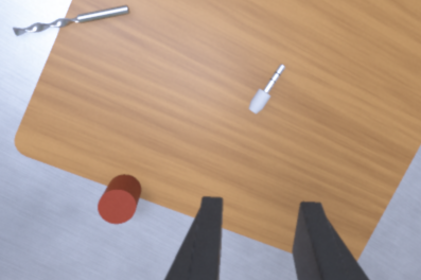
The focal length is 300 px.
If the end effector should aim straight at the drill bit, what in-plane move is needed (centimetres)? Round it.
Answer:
left 13 cm, then up 3 cm
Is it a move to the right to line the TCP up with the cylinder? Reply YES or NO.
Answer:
NO
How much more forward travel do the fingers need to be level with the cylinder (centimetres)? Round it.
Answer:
13 cm
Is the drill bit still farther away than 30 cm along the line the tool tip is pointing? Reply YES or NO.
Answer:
NO
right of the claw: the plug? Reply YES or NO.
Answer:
YES
